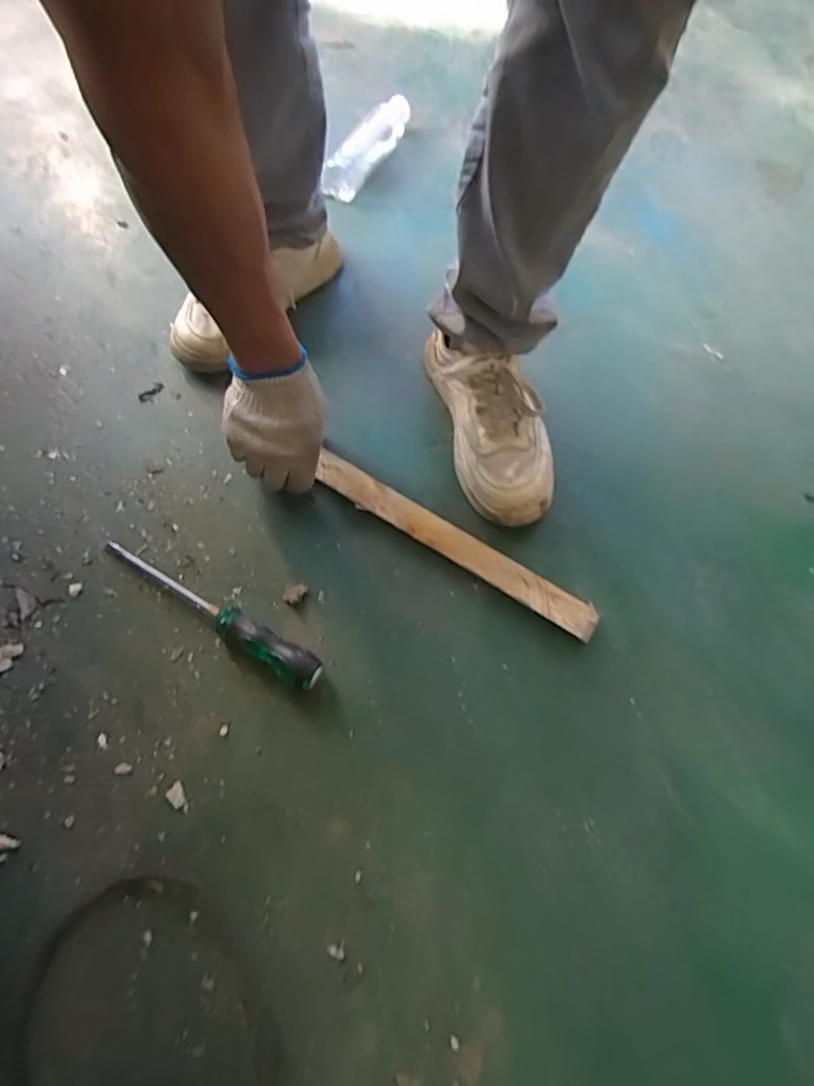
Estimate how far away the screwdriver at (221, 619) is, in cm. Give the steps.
Opposite edges: (106, 550), (318, 677)
True size across the line of sight ≈ 24.1 cm
Size in pixels = √((318 − 106)² + (677 − 550)²) = 247 px
Focal length ≈ 570 px
Depth = focal length × true size ÷ size in pixels = 570 × 24.1 ÷ 247 = 55.6 cm
